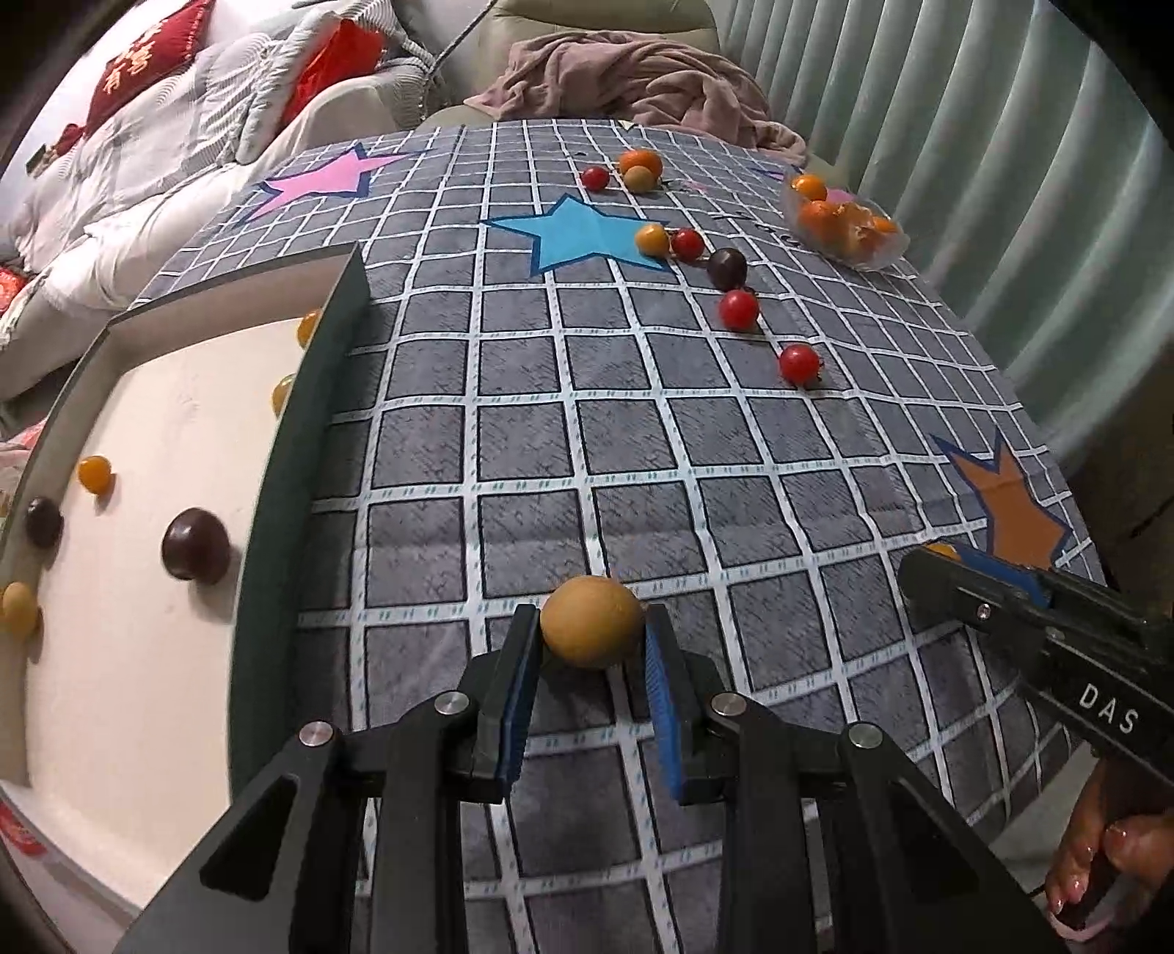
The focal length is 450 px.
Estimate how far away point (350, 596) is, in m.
0.128
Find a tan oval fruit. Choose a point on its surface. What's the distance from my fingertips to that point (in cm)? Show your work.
Where the fingertips would meet: at (591, 619), depth ≈ 13.1 cm
Tan oval fruit: at (593, 621), depth ≈ 10.4 cm
Forward = object depth − fingertip depth = 10.4 − 13.1 = -2.7 cm
Right of the fingertips ≈ 0.1 cm
Down from the fingertips ≈ -0.7 cm
Straight-line distance = √(forward² + right² + down²) = √((-2.7)² + 0.1² + (-0.7)²) = 2.8 cm
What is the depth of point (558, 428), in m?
0.173
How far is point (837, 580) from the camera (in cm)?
15.2
